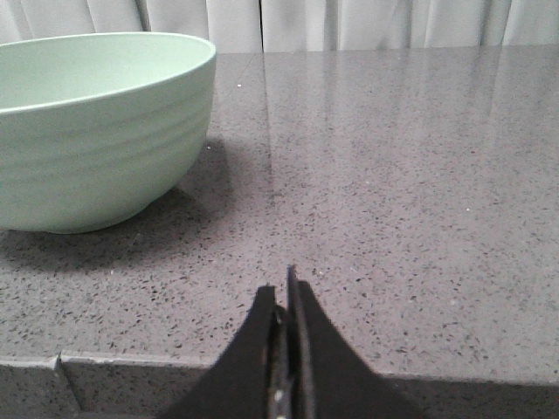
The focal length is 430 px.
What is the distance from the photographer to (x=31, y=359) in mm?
191

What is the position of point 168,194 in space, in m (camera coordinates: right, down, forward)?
(-0.080, -0.004, 0.316)

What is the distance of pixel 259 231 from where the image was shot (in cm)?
26.8

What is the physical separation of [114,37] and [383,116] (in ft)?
0.846

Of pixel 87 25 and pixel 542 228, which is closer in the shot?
pixel 542 228

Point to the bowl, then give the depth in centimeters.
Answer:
(96, 131), 20.0 centimeters

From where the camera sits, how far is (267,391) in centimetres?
6.9

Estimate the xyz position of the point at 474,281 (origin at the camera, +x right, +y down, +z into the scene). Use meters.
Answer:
(0.101, 0.042, 0.221)

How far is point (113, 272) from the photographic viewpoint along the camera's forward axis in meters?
0.240

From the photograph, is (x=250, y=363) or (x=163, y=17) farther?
(x=163, y=17)

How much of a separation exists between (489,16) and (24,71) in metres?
0.656

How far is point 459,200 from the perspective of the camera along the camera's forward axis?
0.953 feet

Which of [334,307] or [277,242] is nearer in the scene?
[334,307]

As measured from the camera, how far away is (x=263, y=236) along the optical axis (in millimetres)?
263

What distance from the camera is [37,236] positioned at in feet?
0.902

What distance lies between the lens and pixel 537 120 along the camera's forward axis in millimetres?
409

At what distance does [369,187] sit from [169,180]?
5.61 inches

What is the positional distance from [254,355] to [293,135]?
337 mm
